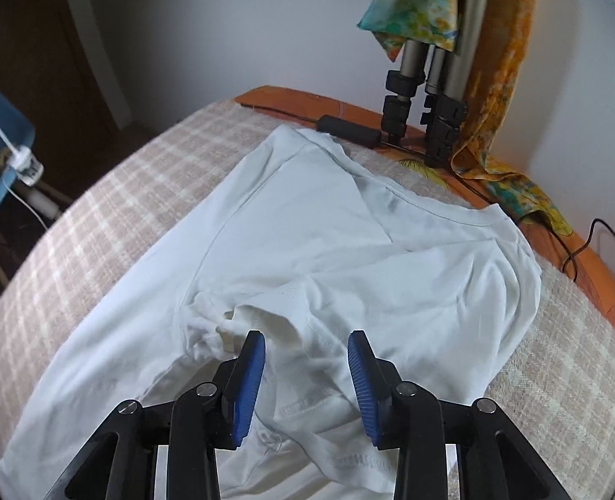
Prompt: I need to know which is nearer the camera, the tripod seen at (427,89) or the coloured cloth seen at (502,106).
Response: coloured cloth

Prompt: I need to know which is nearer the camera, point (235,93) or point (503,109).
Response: point (503,109)

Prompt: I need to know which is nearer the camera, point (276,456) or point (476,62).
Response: point (276,456)

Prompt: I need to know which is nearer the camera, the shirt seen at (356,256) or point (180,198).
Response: shirt seen at (356,256)

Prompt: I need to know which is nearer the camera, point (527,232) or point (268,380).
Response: point (268,380)

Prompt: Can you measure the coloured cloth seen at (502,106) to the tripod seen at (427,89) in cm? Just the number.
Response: 6.6

